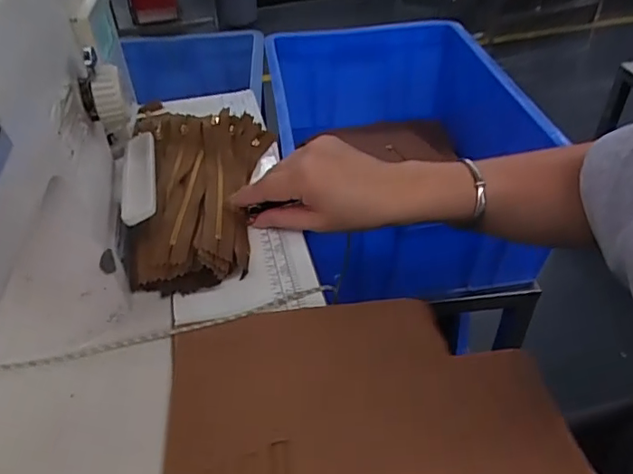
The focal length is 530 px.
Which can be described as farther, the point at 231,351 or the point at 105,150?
the point at 105,150

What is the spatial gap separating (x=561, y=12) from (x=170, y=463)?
9.184 feet

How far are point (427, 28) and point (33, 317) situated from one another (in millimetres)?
857

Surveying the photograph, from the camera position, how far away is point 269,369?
338 millimetres

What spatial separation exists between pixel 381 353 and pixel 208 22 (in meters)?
2.514

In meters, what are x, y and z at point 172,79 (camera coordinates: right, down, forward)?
(-0.277, -0.303, 1.014)

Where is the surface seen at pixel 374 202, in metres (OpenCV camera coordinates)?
(0.046, -0.028, 0.420)

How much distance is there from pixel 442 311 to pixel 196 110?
0.426 metres

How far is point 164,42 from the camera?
3.131 ft

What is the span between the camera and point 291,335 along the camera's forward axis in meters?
0.356

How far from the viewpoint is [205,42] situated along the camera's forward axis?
93.9 centimetres

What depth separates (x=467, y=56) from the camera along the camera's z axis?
990 mm

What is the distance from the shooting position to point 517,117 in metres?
1.132

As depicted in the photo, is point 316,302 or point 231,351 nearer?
point 231,351

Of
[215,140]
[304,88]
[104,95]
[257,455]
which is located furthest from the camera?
[304,88]

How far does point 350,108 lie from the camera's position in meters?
0.997

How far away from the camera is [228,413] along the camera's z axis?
0.321 meters

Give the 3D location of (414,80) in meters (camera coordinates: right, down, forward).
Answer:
(0.182, -0.291, 0.976)

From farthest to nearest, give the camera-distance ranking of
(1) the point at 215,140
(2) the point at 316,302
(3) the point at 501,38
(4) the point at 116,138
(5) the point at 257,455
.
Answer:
1. (3) the point at 501,38
2. (1) the point at 215,140
3. (4) the point at 116,138
4. (2) the point at 316,302
5. (5) the point at 257,455

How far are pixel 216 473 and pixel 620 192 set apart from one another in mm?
313

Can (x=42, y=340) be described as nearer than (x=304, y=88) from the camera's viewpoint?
Yes

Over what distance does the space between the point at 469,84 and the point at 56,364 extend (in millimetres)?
899

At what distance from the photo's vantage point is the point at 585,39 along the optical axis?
2399mm
